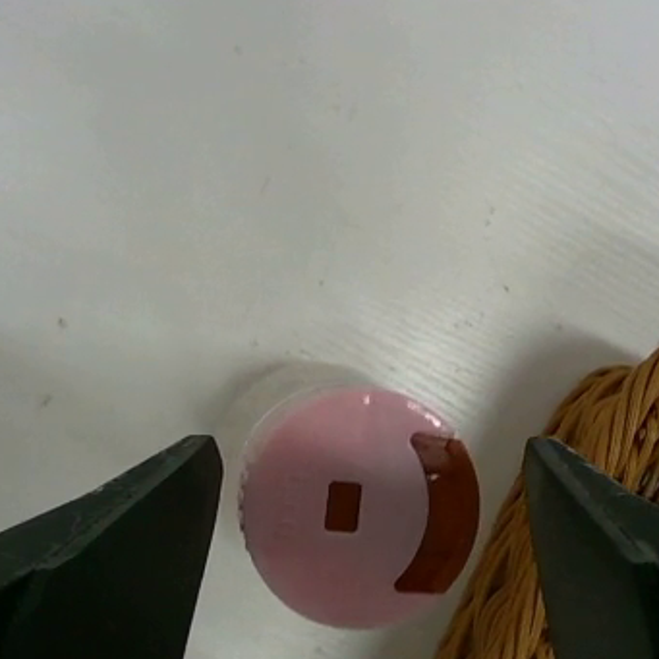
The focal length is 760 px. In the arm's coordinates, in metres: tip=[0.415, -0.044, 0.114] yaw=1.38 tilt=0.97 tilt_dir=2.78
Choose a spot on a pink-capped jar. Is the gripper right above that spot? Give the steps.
Pink-capped jar: at (356, 478)
Going straight down, the gripper lands at: (368, 455)
Offset right in the image ~ -0.003 m
Offset up in the image ~ -0.005 m
Image right, in the arm's axes = (cos(yaw), sin(yaw)) = (cos(1.38), sin(1.38)) = (0.190, 0.982)
Image up, in the arm's axes = (-sin(yaw), cos(yaw)) = (-0.982, 0.190)
Move = offset right * image right + offset up * image up = -0.003 * (0.190, 0.982) + (-0.005) * (-0.982, 0.190) = (0.004, -0.004) m
New position = tip + move = (0.415, -0.044) + (0.004, -0.004) = (0.419, -0.048) m
Distance to move = sqrt(0.004**2 + (-0.004)**2) = 0.006 m
Lined up (within 0.02 m)? 0.006 < 0.02, so yes
